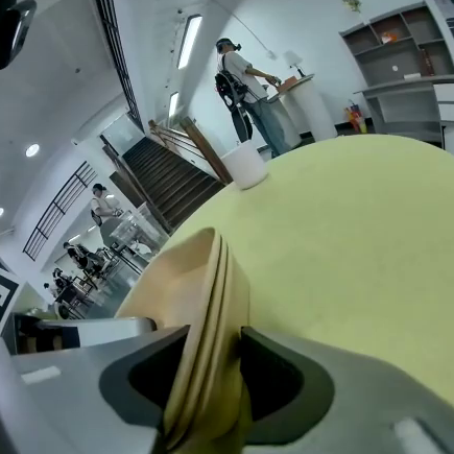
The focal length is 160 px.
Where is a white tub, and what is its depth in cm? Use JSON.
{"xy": [247, 166], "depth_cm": 31.1}
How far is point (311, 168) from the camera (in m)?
0.237
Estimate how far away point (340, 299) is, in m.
0.083
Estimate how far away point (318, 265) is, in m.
0.111
